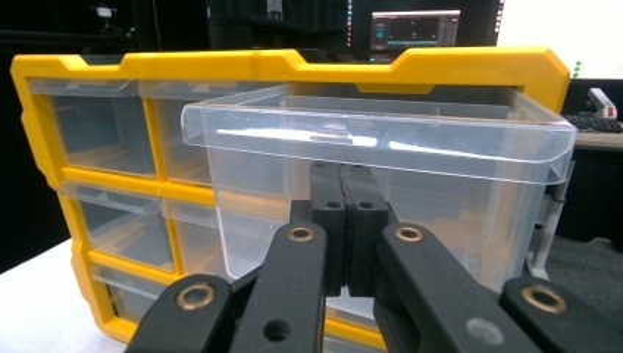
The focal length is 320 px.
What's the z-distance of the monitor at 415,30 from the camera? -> 1.436 m
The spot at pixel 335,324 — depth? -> 0.240 m
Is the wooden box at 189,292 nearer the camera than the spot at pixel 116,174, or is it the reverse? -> Not in this picture
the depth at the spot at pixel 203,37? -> 1.476 m
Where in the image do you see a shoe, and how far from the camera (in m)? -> No shoe in view
